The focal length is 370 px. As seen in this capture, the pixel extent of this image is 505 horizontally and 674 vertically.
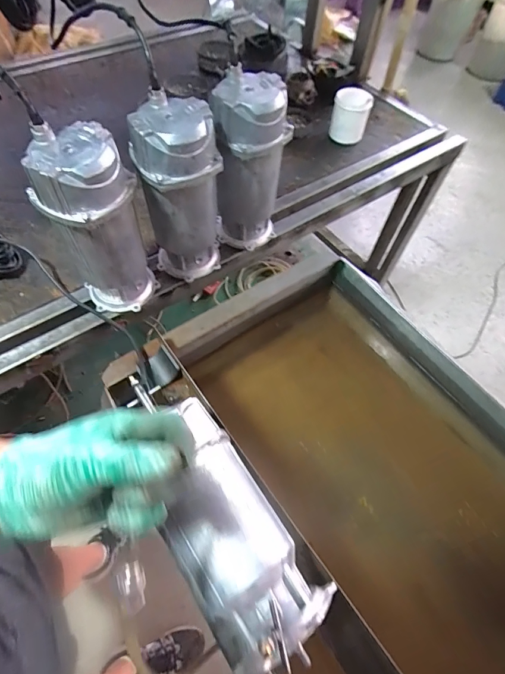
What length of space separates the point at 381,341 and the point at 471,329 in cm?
121.5

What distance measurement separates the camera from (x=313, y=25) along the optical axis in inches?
49.93

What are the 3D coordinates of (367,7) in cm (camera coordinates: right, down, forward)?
(32.6, -93.1, 105.3)

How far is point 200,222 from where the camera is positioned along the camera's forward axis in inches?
25.81

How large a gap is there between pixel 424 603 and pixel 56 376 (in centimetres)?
78.5

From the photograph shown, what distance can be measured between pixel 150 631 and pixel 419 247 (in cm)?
204.8

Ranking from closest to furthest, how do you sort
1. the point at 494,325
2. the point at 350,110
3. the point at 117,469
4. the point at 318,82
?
1. the point at 117,469
2. the point at 350,110
3. the point at 318,82
4. the point at 494,325

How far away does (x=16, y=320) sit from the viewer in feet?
2.276

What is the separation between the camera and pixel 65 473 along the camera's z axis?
0.248 m

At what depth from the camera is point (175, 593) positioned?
3.687 feet

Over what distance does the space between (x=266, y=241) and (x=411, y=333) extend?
366 mm

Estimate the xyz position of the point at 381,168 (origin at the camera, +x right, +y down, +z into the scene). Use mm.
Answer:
(348, -454, 1001)

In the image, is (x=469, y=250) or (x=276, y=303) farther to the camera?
(x=469, y=250)

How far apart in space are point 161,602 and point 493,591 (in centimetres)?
92.1

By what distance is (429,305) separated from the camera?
181.6 centimetres

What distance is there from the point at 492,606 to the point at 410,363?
0.436 meters

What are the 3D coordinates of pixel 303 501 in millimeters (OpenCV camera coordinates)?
(106, 341, 762)

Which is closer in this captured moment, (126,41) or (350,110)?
(350,110)

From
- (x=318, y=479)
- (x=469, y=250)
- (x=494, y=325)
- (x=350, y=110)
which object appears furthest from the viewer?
(x=469, y=250)

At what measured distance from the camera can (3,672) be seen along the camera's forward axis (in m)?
0.313

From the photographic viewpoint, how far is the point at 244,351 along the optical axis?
0.833 meters

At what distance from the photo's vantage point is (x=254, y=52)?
1.117 m

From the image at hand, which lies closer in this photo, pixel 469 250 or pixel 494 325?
pixel 494 325
